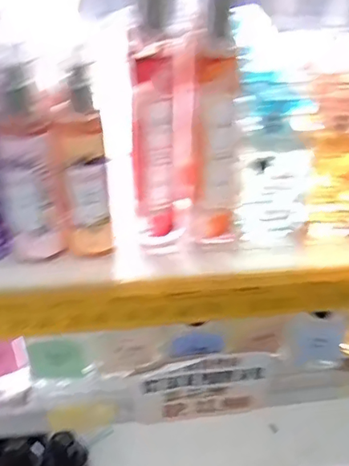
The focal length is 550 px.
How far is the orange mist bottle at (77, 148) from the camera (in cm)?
37.9
